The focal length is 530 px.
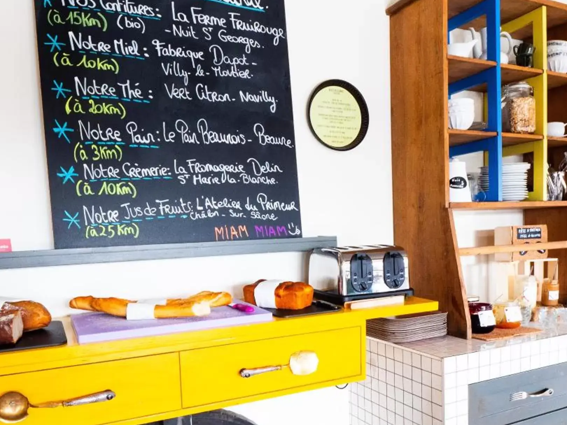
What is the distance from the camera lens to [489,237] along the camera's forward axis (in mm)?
2427

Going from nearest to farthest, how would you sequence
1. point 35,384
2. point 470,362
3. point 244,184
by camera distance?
point 35,384 < point 470,362 < point 244,184

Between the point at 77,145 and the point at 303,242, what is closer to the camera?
the point at 77,145

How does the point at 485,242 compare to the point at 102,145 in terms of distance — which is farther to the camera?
the point at 485,242

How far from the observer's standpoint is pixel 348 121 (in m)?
2.15

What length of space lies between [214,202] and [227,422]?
74 cm

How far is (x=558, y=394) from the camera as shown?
1801 mm

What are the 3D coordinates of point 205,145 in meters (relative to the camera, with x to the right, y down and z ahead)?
(-0.26, -0.22, 1.86)

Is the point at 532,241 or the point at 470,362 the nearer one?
the point at 470,362

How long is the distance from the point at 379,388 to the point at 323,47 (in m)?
1.33

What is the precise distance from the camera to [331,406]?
6.86 feet

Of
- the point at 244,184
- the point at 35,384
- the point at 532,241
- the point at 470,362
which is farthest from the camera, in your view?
the point at 532,241

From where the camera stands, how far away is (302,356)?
4.78 ft

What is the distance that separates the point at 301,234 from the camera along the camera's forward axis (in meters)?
2.02

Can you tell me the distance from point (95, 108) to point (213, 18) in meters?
0.52

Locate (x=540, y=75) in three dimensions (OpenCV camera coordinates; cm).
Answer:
(102, -54, 215)

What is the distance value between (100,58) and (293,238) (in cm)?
87

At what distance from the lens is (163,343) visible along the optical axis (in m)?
1.32

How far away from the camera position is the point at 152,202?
1.77 metres

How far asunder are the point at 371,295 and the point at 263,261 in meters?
0.46

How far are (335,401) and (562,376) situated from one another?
867 mm

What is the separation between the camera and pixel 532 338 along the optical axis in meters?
1.80

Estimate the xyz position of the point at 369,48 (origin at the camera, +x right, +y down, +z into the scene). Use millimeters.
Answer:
(349, -650, 2225)
